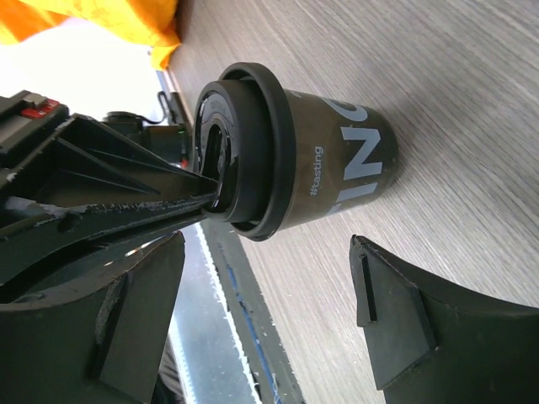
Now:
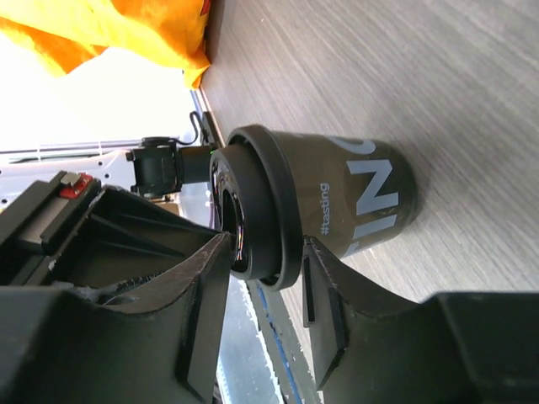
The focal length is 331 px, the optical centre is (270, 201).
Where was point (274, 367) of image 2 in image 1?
[244, 346]
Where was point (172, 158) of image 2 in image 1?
[139, 135]
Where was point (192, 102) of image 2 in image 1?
[158, 83]
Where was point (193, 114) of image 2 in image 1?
[160, 94]
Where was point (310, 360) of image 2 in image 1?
[282, 333]
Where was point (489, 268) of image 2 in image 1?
[463, 212]
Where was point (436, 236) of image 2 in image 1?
[414, 190]
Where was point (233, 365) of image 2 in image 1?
[197, 353]
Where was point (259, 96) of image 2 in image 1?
hidden
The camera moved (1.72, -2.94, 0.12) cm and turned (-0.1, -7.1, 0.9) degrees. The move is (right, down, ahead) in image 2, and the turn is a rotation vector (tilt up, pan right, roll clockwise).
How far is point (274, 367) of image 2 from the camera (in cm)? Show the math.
In image 1: (244, 346)
Lens distortion: small
Without the rotation = (244, 346) rotated by (0.1, 7.1, -0.9) degrees = (287, 345)
Disparity in y = 345 − 367 = -22 px
Pixels from centre = 345 − 201 = 144 px
Depth = (focal length × move down − pixels from centre × move ahead) / disparity = (331 × (-2.94) − 144 × 0.12) / (-22) = (-973.14 − 17.28) / (-22) = -990.42 / (-22) = 45.0 cm
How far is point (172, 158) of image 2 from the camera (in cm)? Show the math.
In image 1: (139, 135)
Lens distortion: small
Without the rotation = (139, 135) rotated by (0.1, 7.1, -0.9) degrees = (183, 139)
Disparity in y = 139 − 158 = -19 px
Pixels from centre = 139 − 201 = -62 px
Depth = (focal length × move down − pixels from centre × move ahead) / disparity = (331 × (-2.94) − (-62) × 0.12) / (-19) = (-973.14 − (-7.44)) / (-19) = -965.7 / (-19) = 50.8 cm
